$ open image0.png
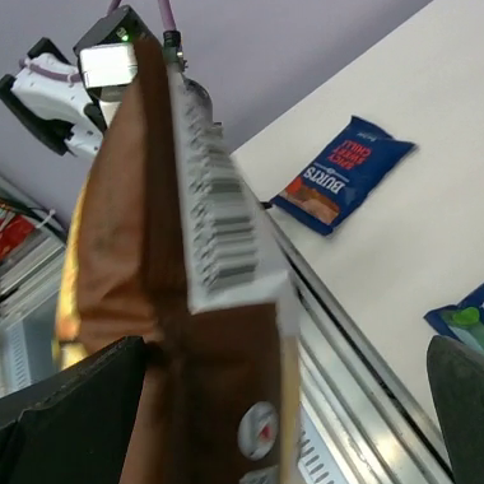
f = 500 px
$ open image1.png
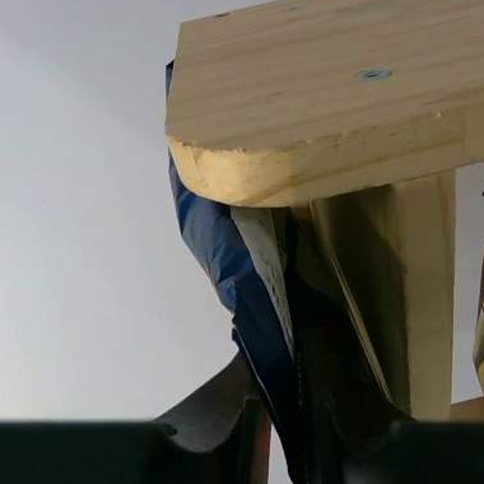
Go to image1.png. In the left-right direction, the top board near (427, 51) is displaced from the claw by 42 mm to the right.
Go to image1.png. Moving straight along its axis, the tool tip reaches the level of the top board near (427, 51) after 63 mm.
